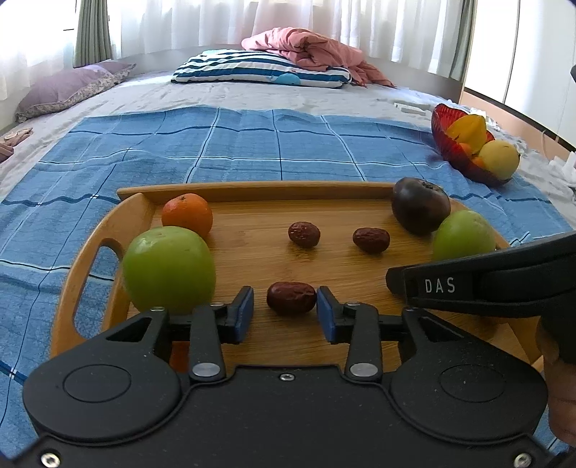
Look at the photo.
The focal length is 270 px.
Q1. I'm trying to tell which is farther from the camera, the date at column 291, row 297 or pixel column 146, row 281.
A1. date at column 291, row 297

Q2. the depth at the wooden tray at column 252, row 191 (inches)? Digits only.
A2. 10.2

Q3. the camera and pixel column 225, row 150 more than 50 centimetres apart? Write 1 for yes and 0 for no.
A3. 0

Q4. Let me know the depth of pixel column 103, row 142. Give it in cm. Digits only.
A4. 35.5

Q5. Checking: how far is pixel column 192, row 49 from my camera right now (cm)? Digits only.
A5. 120.7

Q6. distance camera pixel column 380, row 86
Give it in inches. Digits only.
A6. 46.5

